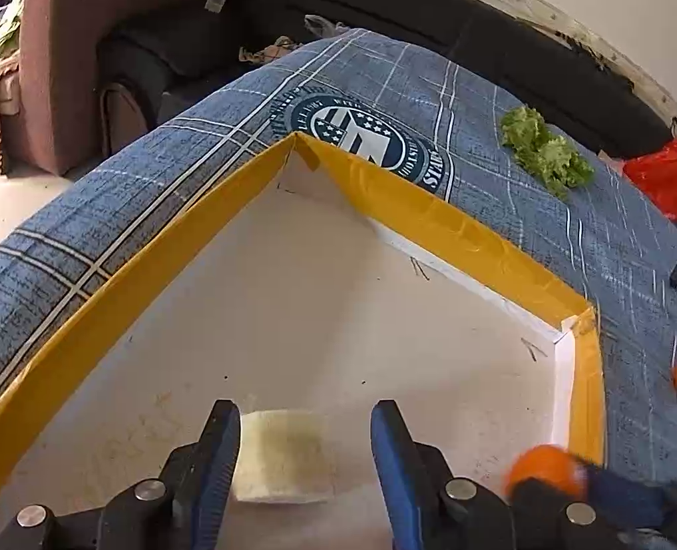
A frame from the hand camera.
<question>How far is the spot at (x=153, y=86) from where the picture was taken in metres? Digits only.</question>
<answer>1.013</answer>
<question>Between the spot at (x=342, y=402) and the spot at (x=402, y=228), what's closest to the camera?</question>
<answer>spot at (x=342, y=402)</answer>
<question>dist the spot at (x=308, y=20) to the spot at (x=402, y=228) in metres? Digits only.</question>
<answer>1.261</answer>
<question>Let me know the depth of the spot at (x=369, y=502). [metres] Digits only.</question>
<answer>0.153</answer>
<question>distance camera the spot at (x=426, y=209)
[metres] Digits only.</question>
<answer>0.247</answer>
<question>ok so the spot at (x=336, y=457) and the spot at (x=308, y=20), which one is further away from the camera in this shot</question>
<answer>spot at (x=308, y=20)</answer>
